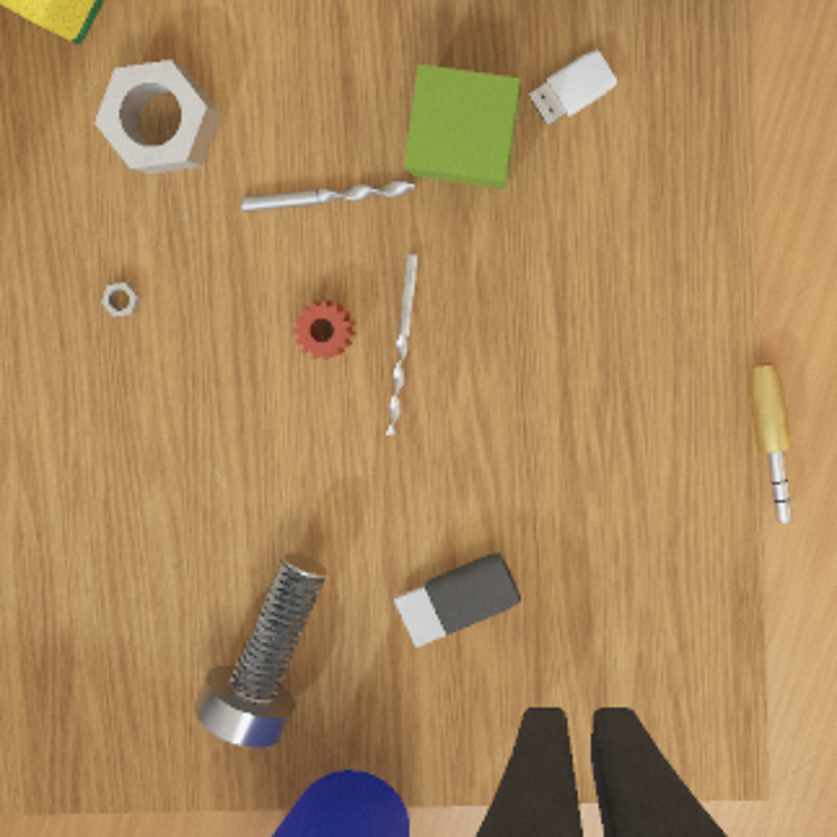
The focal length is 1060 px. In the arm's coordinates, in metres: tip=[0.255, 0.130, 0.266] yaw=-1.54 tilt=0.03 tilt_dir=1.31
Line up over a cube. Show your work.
Cube: at (462, 125)
Where the gripper would land: (546, 423)
Error right in the image ≈ -0.031 m
Error up in the image ≈ 0.114 m
Image right, in the arm's axes = (cos(yaw), sin(yaw)) = (cos(-1.54), sin(-1.54)) = (0.031, -1.000)
Image up, in the arm's axes = (-sin(yaw), cos(yaw)) = (1.000, 0.031)
Move = error right · image right + error up · image up = -0.031 · (0.031, -1.000) + 0.114 · (1.000, 0.031) = (0.113, 0.035) m
New position = tip + move = (0.255, 0.130) + (0.113, 0.035) = (0.368, 0.165) m
Length of the move = √(0.113² + 0.035²) = 0.118 m
Lined up before moving (within 0.02 m)? 0.118 ≥ 0.02, so no
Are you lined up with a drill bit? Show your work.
Drill bit: at (402, 335)
Where the gripper would land: (546, 423)
Error right in the image ≈ -0.058 m
Error up in the image ≈ 0.036 m
Image right, in the arm's axes = (cos(yaw), sin(yaw)) = (cos(-1.54), sin(-1.54)) = (0.031, -1.000)
Image up, in the arm's axes = (-sin(yaw), cos(yaw)) = (1.000, 0.031)
Move = error right · image right + error up · image up = -0.058 · (0.031, -1.000) + 0.036 · (1.000, 0.031) = (0.034, 0.059) m
New position = tip + move = (0.255, 0.130) + (0.034, 0.059) = (0.289, 0.189) m
Length of the move = √(0.034² + 0.059²) = 0.068 m
Lined up (within 0.02 m)? 0.068 ≥ 0.02, so no
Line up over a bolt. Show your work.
Bolt: at (252, 685)
Where the gripper would land: (546, 423)
Error right in the image ≈ -0.116 m
Error up in the image ≈ -0.101 m
Image right, in the arm's axes = (cos(yaw), sin(yaw)) = (cos(-1.54), sin(-1.54)) = (0.031, -1.000)
Image up, in the arm's axes = (-sin(yaw), cos(yaw)) = (1.000, 0.031)
Move = error right · image right + error up · image up = -0.116 · (0.031, -1.000) + (-0.101) · (1.000, 0.031) = (-0.105, 0.113) m
New position = tip + move = (0.255, 0.130) + (-0.105, 0.113) = (0.150, 0.243) m
Length of the move = √((-0.105)² + 0.113²) = 0.154 m
Lined up before moving (within 0.02 m)? 0.154 ≥ 0.02, so no
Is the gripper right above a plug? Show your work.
Plug: at (457, 599)
Where the gripper would land: (546, 423)
Error right in the image ≈ -0.036 m
Error up in the image ≈ -0.071 m
Image right, in the arm's axes = (cos(yaw), sin(yaw)) = (cos(-1.54), sin(-1.54)) = (0.031, -1.000)
Image up, in the arm's axes = (-sin(yaw), cos(yaw)) = (1.000, 0.031)
Move = error right · image right + error up · image up = -0.036 · (0.031, -1.000) + (-0.071) · (1.000, 0.031) = (-0.072, 0.034) m
New position = tip + move = (0.255, 0.130) + (-0.072, 0.034) = (0.183, 0.164) m
Length of the move = √((-0.072)² + 0.034²) = 0.080 m
Lined up (within 0.02 m)? 0.080 ≥ 0.02, so no
